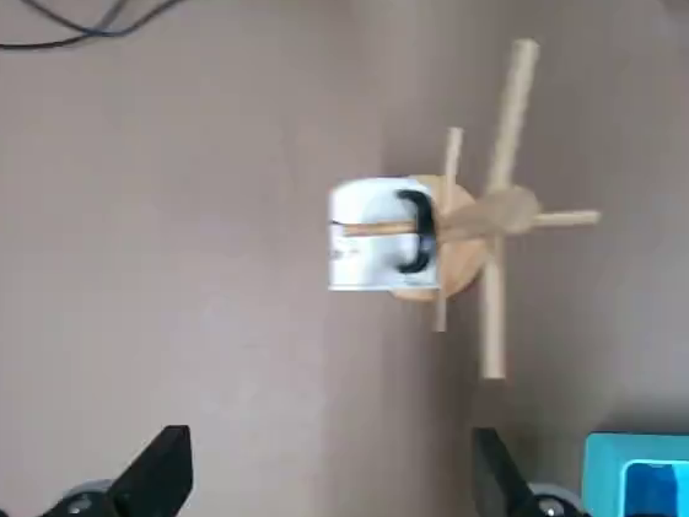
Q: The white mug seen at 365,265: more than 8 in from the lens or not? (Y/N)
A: Y
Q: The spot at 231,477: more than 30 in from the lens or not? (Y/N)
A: N
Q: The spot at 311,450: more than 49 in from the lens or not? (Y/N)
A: N
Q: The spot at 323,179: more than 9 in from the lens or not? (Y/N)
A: Y
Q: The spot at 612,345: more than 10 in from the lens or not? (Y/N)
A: Y
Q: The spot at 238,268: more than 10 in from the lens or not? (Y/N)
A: Y
